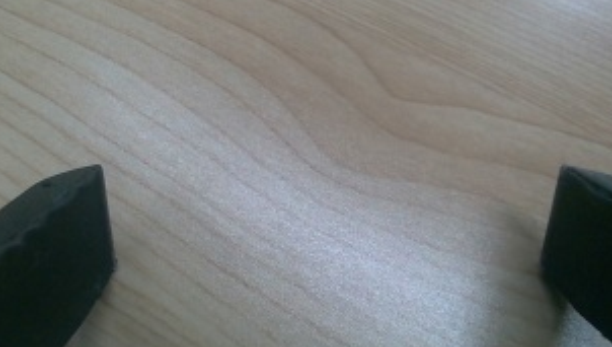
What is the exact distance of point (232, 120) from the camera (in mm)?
111

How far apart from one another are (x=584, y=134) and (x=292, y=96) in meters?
0.07

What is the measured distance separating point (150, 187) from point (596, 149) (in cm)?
11.0

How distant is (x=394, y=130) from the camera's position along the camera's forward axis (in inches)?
4.40

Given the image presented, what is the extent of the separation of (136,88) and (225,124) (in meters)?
0.03

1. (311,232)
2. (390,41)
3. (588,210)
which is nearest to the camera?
(588,210)

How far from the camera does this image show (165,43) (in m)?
0.12

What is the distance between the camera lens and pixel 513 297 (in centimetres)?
9.6

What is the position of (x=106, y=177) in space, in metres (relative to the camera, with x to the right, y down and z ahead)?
(-0.048, 0.001, 0.104)

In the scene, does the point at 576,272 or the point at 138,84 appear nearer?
the point at 576,272

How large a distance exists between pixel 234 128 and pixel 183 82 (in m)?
0.02

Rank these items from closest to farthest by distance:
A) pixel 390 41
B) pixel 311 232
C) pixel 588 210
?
1. pixel 588 210
2. pixel 311 232
3. pixel 390 41

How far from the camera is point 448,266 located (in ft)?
0.32

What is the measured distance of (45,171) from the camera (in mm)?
104

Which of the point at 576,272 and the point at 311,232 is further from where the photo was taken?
the point at 311,232

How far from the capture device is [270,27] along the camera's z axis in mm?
124

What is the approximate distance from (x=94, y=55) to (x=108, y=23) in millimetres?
12

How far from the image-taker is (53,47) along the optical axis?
11.9 centimetres

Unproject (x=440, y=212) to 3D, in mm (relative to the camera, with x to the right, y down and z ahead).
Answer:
(31, 9, 103)

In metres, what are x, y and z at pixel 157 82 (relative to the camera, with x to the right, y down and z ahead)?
(-0.040, -0.024, 0.115)

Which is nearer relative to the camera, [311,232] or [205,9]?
[311,232]

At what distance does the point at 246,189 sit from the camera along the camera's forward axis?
10.4 centimetres

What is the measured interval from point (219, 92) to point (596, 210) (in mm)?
85
